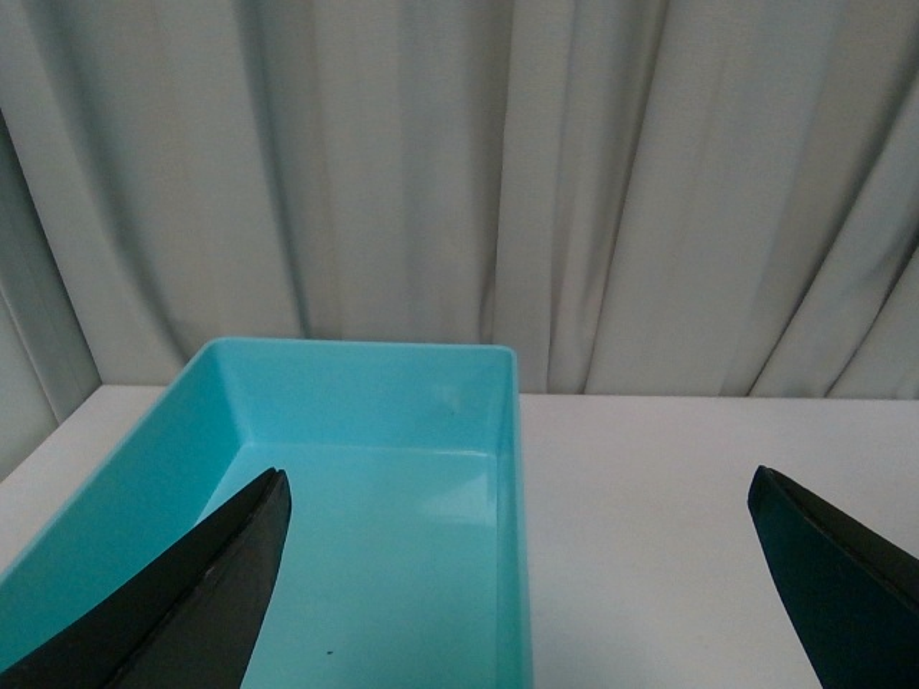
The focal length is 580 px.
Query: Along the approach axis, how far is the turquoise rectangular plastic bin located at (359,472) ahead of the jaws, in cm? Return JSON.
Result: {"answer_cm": 27.0}
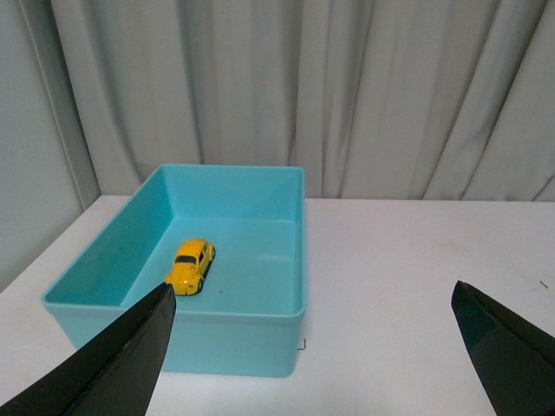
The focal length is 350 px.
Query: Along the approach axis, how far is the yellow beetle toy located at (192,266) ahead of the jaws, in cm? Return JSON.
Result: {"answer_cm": 26.5}
